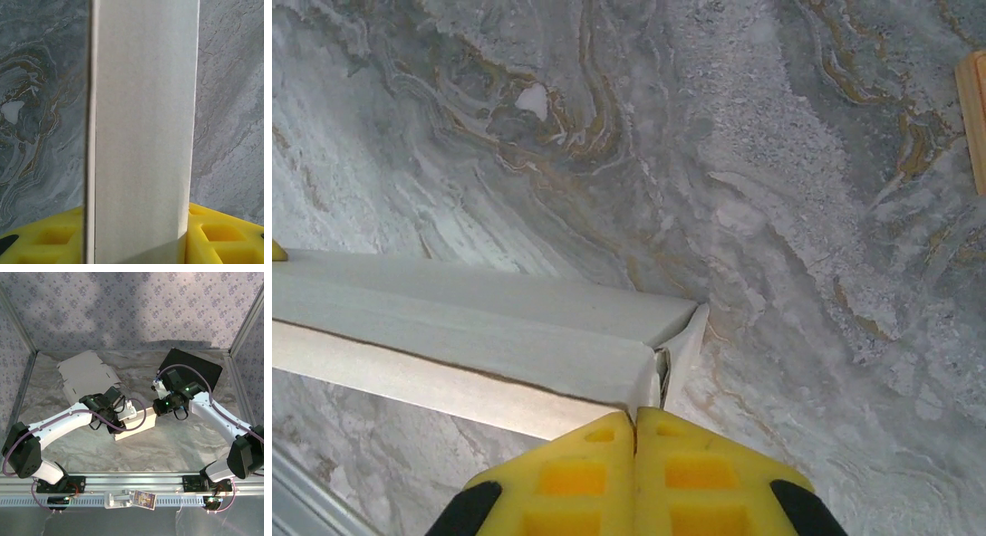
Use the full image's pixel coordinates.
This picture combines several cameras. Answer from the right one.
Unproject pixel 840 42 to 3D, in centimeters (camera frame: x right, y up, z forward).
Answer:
(10.1, 10.9, 20.8)

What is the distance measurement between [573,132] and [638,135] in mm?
37

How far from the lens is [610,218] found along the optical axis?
239 mm

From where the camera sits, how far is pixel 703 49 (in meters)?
0.224

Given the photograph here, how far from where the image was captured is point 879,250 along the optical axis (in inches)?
8.12

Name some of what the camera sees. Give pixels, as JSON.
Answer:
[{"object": "tan strip", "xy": [973, 113]}]

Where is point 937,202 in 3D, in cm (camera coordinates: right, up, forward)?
(14.2, 3.0, 20.0)

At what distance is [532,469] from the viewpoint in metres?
0.068

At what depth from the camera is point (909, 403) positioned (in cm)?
20.4

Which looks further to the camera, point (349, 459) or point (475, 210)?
point (349, 459)

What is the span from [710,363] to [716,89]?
5.57 inches

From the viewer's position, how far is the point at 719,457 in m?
0.071

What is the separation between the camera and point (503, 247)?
25.6 cm

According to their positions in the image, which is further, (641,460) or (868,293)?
(868,293)

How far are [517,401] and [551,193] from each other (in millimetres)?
163

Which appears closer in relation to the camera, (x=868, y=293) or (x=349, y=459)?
(x=868, y=293)

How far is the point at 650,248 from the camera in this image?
0.234m

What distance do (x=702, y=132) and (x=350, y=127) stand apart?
0.228m
